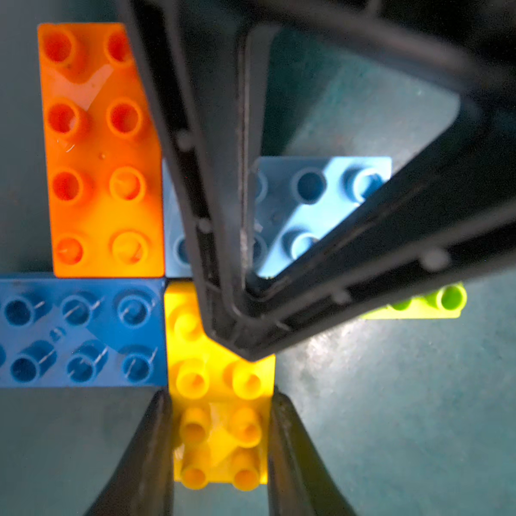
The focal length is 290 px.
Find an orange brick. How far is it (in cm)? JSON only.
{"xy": [99, 131], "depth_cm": 7.5}
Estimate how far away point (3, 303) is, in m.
0.082
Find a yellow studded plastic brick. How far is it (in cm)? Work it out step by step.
Position in the image: (219, 385)
Edge pixels: (169, 388), (273, 383)
Size in pixels = sqrt((273 - 169)**2 + (388 - 383)**2) = 104 px
Actual size ~ 3.0 cm
Distance = focal length * actual size / size in pixels = 290 * 3.0 / 104 = 8.4 cm
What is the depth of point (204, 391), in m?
0.082
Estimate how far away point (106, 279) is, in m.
0.081
